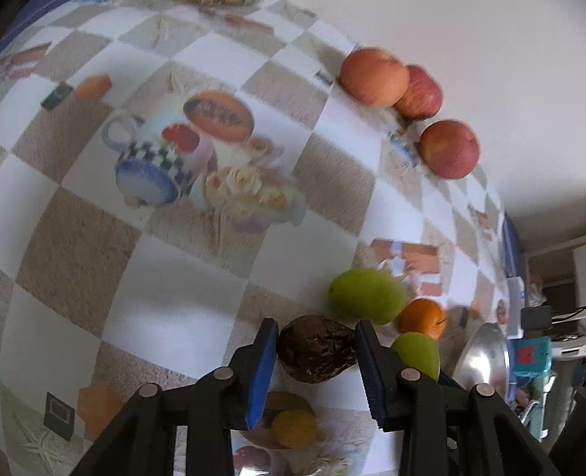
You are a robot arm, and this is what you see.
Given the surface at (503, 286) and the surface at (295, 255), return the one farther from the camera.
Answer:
the surface at (503, 286)
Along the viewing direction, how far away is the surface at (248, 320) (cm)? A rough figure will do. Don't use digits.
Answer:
fourteen centimetres
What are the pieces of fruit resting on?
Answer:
A table with a checkered, printed surface
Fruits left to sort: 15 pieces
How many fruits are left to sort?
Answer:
There are 15 pieces left to sort.
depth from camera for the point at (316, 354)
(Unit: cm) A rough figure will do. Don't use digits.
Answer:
ten centimetres
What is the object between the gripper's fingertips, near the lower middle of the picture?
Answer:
It is a dark red, rounded object with a lobed surface.
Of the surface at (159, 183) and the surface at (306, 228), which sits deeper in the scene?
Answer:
the surface at (306, 228)
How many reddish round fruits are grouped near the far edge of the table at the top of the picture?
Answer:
Three fruits
